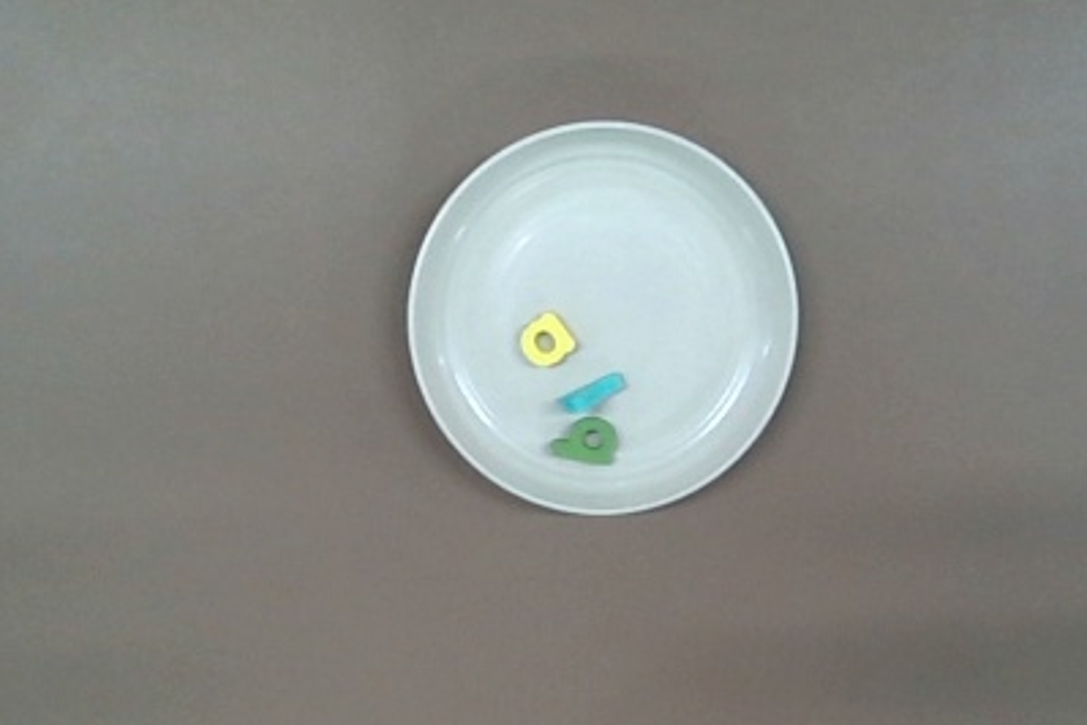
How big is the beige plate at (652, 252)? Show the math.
Actual size ≈ 20.0 cm
Edges: (463, 458), (743, 179)
Size in pixels = sqrt((743 - 463)^2 + (458 - 179)^2) = 395 px
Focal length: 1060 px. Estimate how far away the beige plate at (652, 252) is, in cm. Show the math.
Depth = focal length * actual size / size in pixels = 1060 * 20.0 / 395 = 53.7 cm
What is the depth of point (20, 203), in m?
0.55
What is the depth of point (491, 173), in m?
0.52
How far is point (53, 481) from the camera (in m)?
0.58
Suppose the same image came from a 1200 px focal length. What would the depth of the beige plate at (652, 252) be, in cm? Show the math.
Depth = focal length * actual size / size in pixels = 1200 * 20.0 / 395 = 60.8 cm
